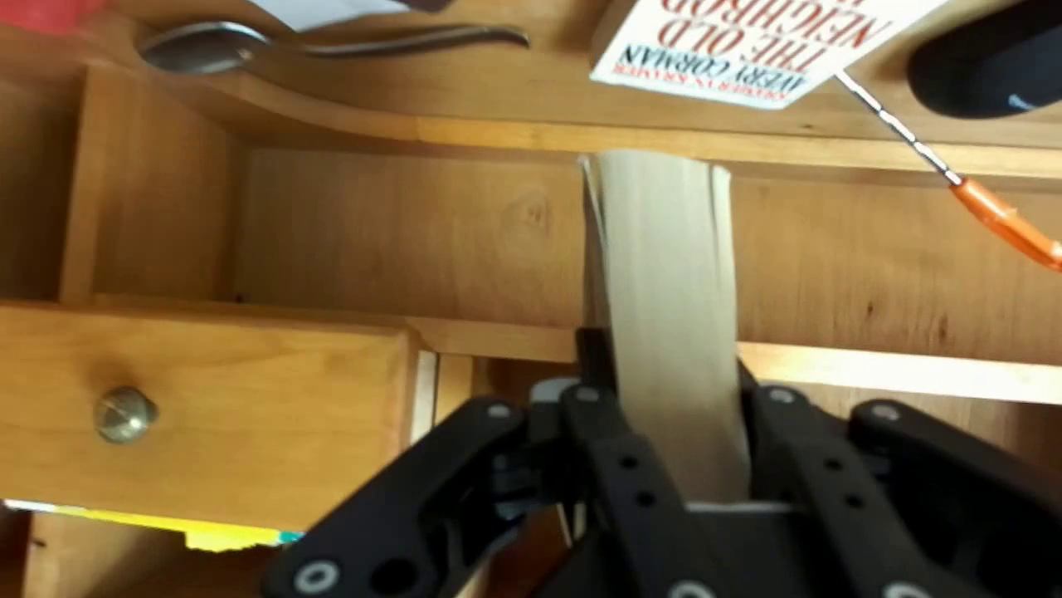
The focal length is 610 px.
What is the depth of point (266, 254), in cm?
47.8
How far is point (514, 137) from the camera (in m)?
0.423
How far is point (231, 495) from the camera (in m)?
0.241
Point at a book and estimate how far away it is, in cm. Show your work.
Pixel: (661, 296)
Opposite edges: (611, 330), (736, 322)
Size in the image = sqrt((736 - 611)**2 + (330 - 322)**2) = 125 px
True size ~ 3.1 cm
Depth = focal length * true size / size in the image = 610 * 3.1 / 125 = 15.1 cm
